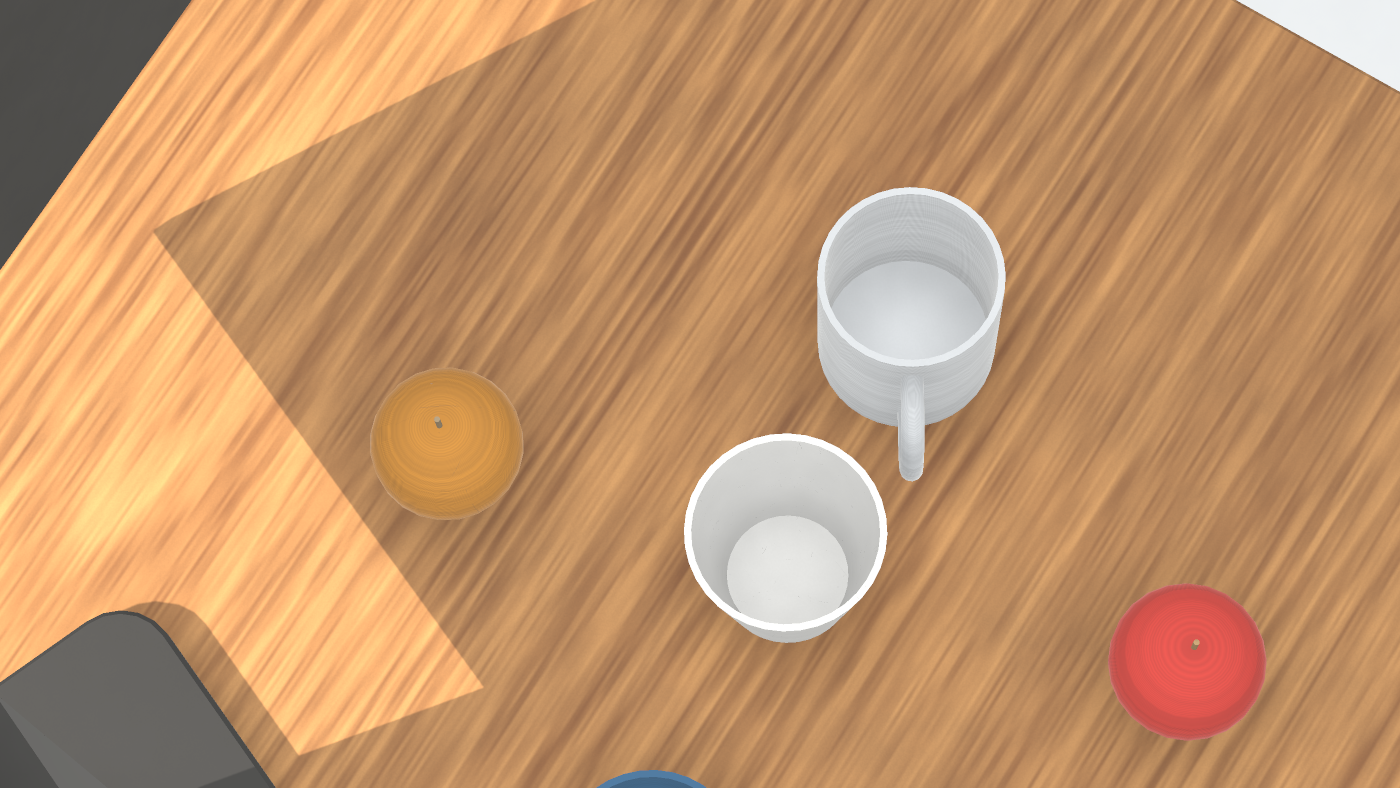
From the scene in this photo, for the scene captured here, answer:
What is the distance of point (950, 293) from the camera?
1587 mm

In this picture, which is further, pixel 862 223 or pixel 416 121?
pixel 416 121

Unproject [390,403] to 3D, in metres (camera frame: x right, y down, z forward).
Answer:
(-0.133, 0.004, 1.533)

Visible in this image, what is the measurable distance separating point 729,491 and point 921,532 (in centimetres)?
10.0

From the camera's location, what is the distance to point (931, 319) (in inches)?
62.35

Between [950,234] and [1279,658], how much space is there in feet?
0.763

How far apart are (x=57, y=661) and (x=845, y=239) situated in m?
0.389

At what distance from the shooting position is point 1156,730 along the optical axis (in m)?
1.502

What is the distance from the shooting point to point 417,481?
1.522 m

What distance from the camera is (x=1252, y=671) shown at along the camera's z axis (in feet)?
4.885

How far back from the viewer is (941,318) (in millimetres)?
1584

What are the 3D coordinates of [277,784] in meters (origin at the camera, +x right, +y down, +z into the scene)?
(-0.183, 0.169, 1.541)

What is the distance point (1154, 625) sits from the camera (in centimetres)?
148.9

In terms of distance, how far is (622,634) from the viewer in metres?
1.554

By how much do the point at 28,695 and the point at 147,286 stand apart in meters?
0.194

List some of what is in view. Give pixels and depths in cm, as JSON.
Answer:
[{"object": "mug", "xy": [910, 307], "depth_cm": 158.6}]
